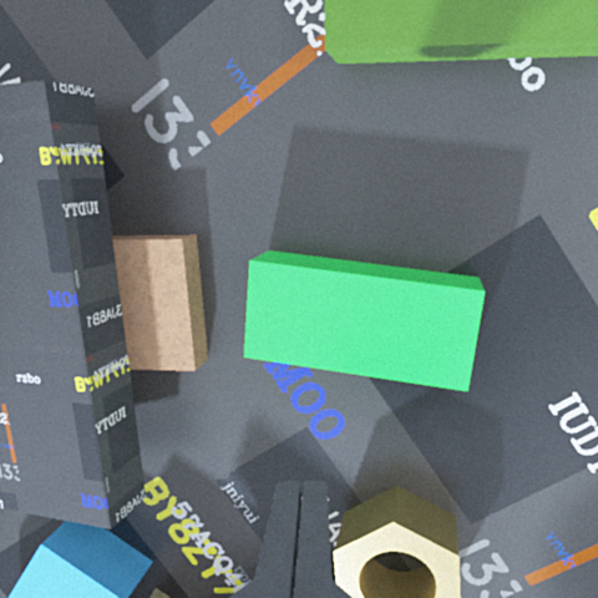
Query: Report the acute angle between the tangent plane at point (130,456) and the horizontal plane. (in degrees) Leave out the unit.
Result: 82
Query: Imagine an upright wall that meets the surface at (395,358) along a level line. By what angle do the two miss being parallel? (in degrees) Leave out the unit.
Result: 90
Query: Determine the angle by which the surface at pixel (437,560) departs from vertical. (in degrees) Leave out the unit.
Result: 90
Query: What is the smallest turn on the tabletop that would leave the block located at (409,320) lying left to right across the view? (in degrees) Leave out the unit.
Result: 5
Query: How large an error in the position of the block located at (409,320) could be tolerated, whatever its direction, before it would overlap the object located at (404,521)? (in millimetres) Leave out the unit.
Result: 45
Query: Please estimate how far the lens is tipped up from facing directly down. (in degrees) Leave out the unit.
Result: 19
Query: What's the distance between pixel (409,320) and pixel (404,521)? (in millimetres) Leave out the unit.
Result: 65
